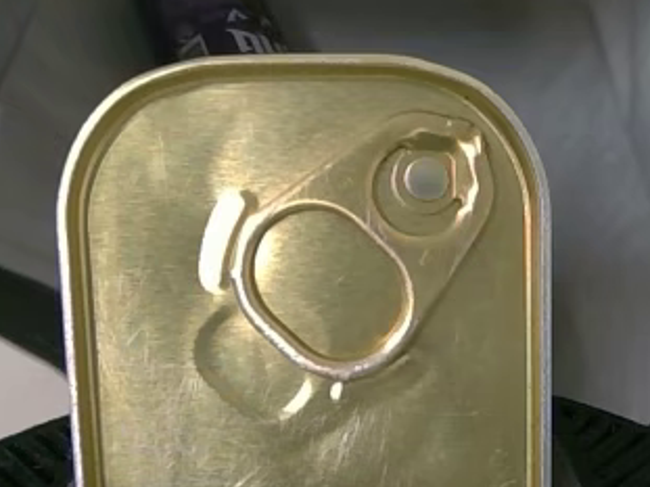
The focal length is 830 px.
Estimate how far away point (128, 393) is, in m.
0.092
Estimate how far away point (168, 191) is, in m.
0.091
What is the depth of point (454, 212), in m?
0.093
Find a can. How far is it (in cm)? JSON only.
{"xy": [302, 239], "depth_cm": 9.2}
